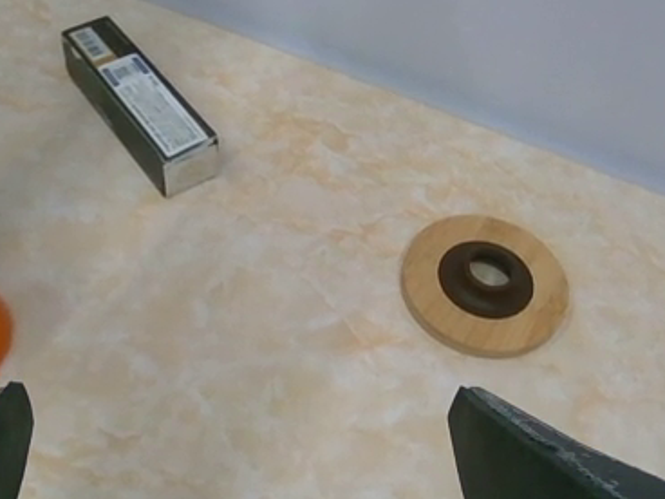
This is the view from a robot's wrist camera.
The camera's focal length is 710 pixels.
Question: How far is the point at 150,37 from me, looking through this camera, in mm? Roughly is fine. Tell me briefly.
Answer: Approximately 682 millimeters.

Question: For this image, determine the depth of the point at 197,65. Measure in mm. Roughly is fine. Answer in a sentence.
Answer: It's about 662 millimeters away.

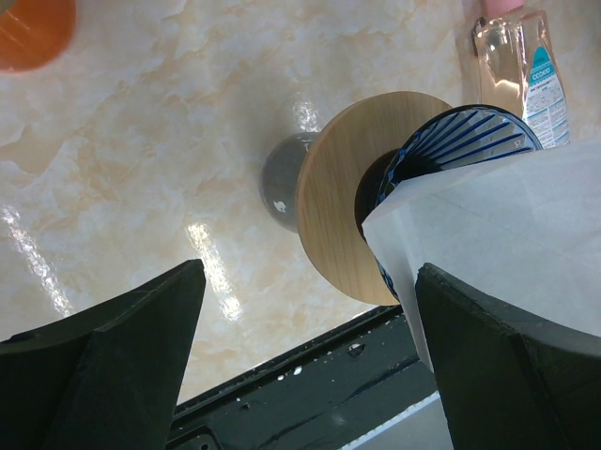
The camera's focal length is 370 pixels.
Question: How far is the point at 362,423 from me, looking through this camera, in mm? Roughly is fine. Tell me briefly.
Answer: Approximately 400 millimeters.

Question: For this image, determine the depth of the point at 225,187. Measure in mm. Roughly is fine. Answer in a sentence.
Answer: It's about 309 millimeters away.

